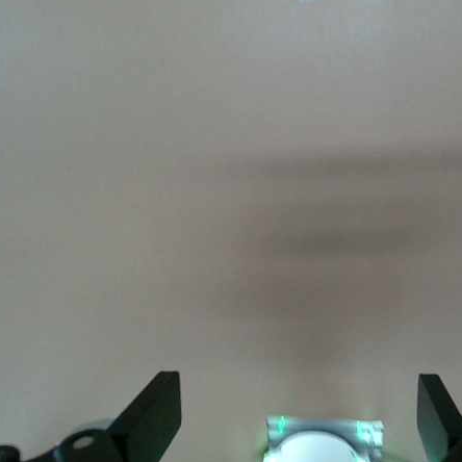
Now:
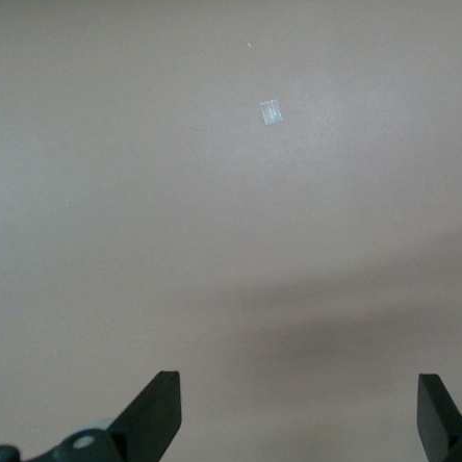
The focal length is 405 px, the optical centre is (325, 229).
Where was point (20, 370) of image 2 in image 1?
[29, 245]
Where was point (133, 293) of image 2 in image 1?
[140, 183]
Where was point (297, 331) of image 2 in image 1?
[309, 242]
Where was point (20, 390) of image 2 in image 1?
[31, 264]
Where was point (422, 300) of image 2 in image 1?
[448, 227]
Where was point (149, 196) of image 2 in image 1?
[157, 75]
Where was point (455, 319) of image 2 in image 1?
out of view
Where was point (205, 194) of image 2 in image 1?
[221, 80]
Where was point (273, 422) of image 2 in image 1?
[276, 324]
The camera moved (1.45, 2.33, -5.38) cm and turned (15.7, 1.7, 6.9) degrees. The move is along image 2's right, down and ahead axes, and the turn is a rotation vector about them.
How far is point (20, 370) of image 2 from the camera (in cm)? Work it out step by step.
Match in image 1: (29, 245)
Lens distortion: small
Corrected for the turn = (29, 245) rotated by (-15.7, -1.7, -6.9) degrees = (2, 402)
Disparity in y = 402 - 370 = 32 px
Pixels from centre = 402 - 229 = 173 px
Depth = (focal length * move down - pixels from centre * move ahead) / disparity = (405 * 2.33 - 173 * (-5.38)) / 32 = (943.65 - (-930.74)) / 32 = 1874.39 / 32 = 58.6 cm
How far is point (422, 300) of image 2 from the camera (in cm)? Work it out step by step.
Match in image 1: (448, 227)
Lens distortion: small
Corrected for the turn = (448, 227) rotated by (-15.7, -1.7, -6.9) degrees = (444, 325)
Disparity in y = 325 - 300 = 25 px
Pixels from centre = 325 - 229 = 96 px
Depth = (focal length * move down - pixels from centre * move ahead) / disparity = (405 * 2.33 - 96 * (-5.38)) / 25 = (943.65 - (-516.48)) / 25 = 1460.13 / 25 = 58.4 cm
